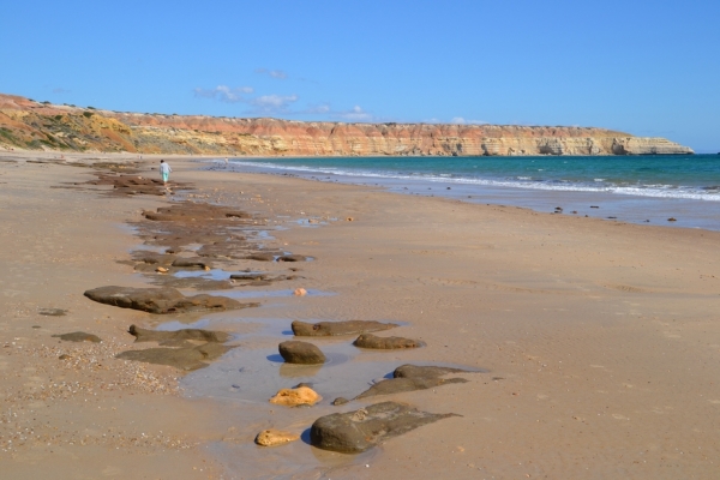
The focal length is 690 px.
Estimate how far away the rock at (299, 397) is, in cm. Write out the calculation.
Opposite edges: (269, 400), (321, 397)
True span ≈ 36.0 cm
Apparent span = √((321 - 269)² + (400 - 397)²) = 52 px
Depth = focal length · true span / apparent span = 690 · 36.0 / 52 = 477.7 cm
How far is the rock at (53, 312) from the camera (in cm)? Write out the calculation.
Opposite edges: (39, 311), (67, 312)
True span ≈ 27.1 cm
Apparent span = √((67 - 39)² + (312 - 311)²) = 28 px
Depth = focal length · true span / apparent span = 690 · 27.1 / 28 = 667.8 cm
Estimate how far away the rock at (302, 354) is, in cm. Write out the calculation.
Opposite edges: (278, 351), (323, 353)
True span ≈ 37.7 cm
Apparent span = √((323 - 278)² + (353 - 351)²) = 45 px
Depth = focal length · true span / apparent span = 690 · 37.7 / 45 = 578.1 cm
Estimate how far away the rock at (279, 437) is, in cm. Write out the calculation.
Opposite edges: (254, 437), (299, 437)
True span ≈ 26.5 cm
Apparent span = 299 - 254 = 45 px
Depth = focal length · true span / apparent span = 690 · 26.5 / 45 = 406.3 cm
